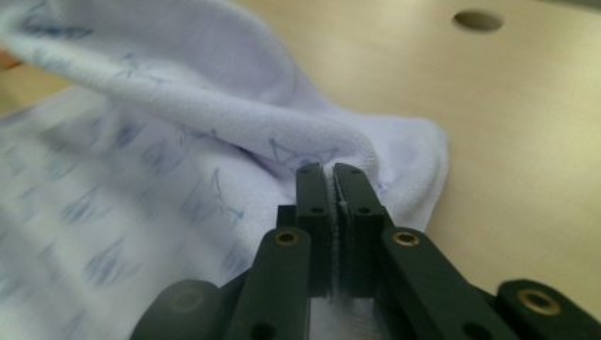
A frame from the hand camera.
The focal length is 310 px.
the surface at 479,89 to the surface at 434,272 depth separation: 19.7 cm.
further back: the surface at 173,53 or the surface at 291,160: The surface at 173,53.
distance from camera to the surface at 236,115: 15.0 cm.
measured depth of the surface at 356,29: 32.9 cm.
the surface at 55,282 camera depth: 16.7 cm.
